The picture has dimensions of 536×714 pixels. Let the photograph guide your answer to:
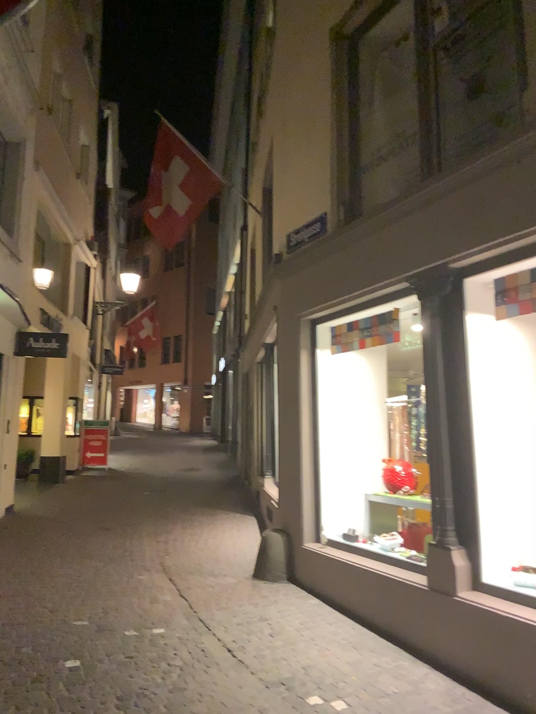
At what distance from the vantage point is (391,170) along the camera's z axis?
194 inches

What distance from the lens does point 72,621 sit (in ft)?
14.6

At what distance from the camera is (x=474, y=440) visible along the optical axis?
428 centimetres

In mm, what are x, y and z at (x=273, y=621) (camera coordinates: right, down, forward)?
(52, 2132, 4637)

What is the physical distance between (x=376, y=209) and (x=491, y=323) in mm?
1330

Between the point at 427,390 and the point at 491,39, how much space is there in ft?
8.11

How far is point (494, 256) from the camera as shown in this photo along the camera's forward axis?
392cm

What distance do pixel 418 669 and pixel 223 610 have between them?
64.0 inches

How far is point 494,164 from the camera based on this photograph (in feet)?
12.4

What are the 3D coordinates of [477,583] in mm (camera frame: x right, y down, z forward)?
(1425, 1583, 4020)

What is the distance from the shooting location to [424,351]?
4.50m

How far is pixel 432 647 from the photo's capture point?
4.04m

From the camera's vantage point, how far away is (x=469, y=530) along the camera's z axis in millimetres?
4148

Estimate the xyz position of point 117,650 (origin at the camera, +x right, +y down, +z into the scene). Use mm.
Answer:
(-1011, 2033, 4012)

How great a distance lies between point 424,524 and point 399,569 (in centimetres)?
52

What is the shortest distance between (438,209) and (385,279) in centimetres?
77

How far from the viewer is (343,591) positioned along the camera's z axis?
493 centimetres
